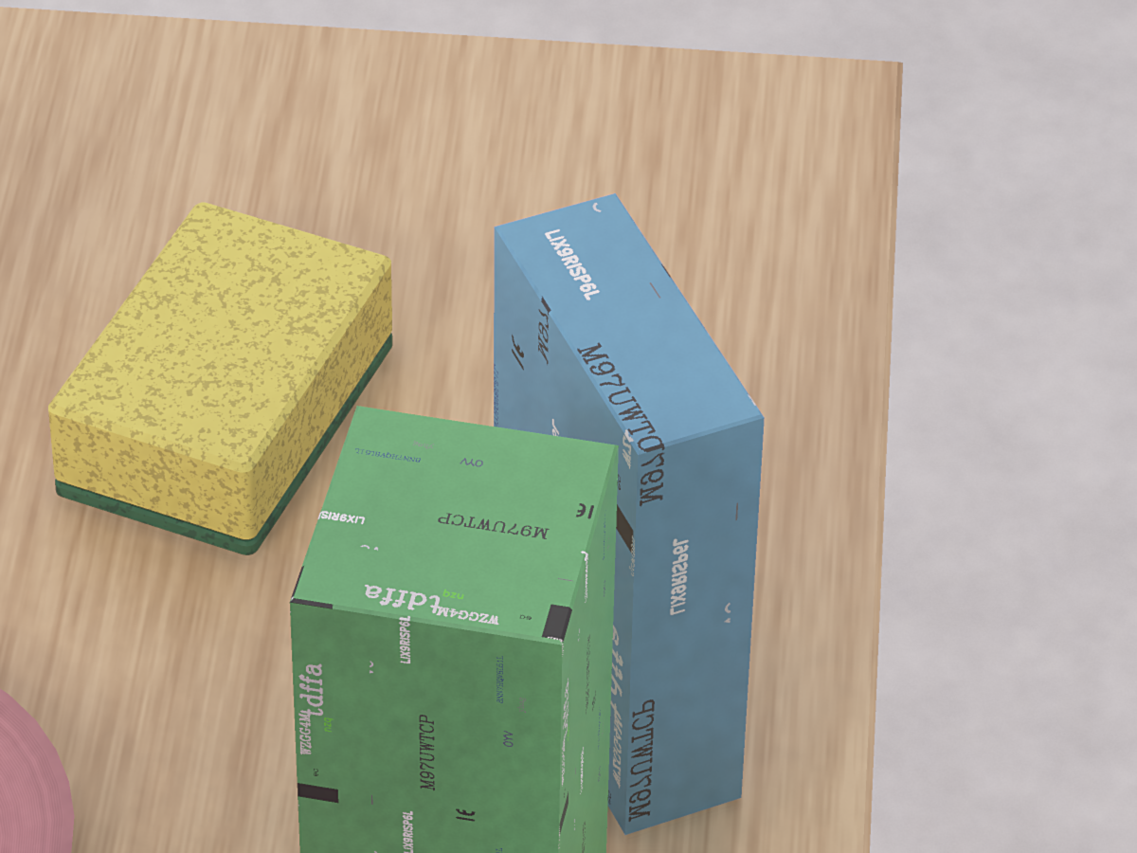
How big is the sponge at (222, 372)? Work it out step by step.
Real size: about 11.2 cm
Edge pixels: (127, 517), (313, 235)
Apparent size = sqrt((313 - 127)^2 + (517 - 235)^2) = 338 px
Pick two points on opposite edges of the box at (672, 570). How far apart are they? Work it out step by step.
Real size: about 18.4 cm
Edge pixels: (564, 207), (741, 797)
Apparent size = sqrt((741 - 564)^2 + (797 - 207)^2) = 616 px
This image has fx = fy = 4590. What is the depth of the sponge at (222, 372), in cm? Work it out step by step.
Depth = focal length * real size / apparent size = 4590 * 11.2 / 338 = 152.1 cm
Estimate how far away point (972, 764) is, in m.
2.391
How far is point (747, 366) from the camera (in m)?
1.477
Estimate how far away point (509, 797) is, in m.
1.178
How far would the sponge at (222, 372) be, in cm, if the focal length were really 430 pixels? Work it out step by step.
Depth = focal length * real size / apparent size = 430 * 11.2 / 338 = 14.2 cm
